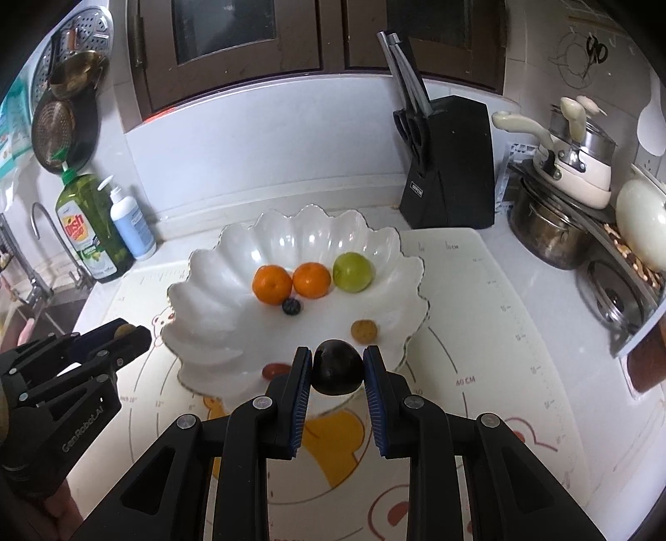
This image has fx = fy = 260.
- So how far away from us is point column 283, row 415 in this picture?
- 0.070 m
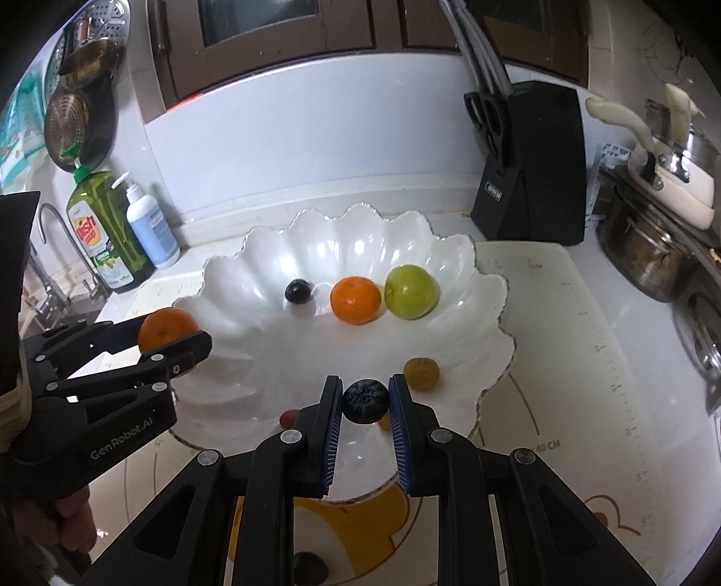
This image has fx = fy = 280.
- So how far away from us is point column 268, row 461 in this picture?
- 0.062 m
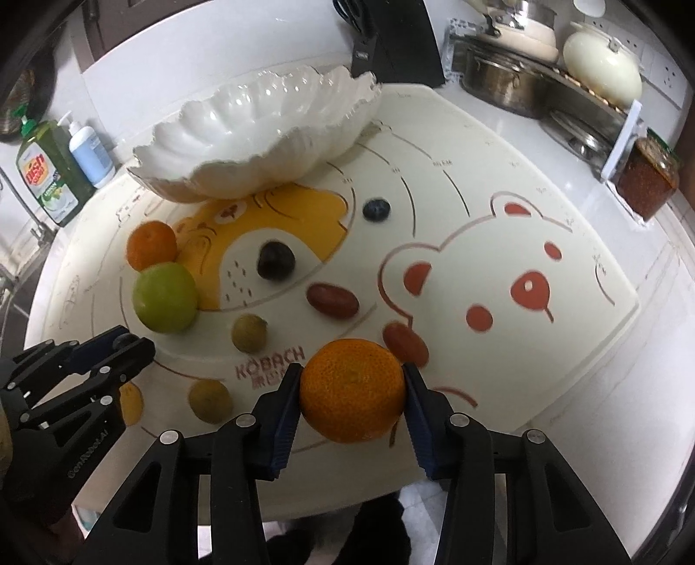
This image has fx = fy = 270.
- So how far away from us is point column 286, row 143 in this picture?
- 0.153 m
